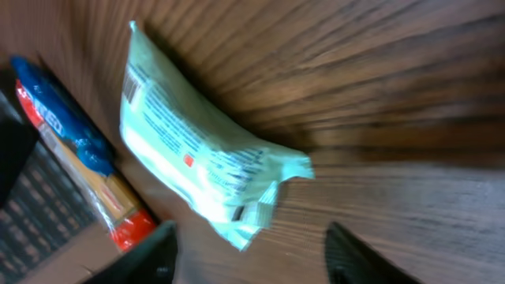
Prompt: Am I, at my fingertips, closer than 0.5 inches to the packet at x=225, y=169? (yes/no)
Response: no

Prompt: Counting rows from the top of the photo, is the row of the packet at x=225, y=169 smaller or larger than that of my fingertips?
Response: smaller

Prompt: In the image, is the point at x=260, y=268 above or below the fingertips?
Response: below

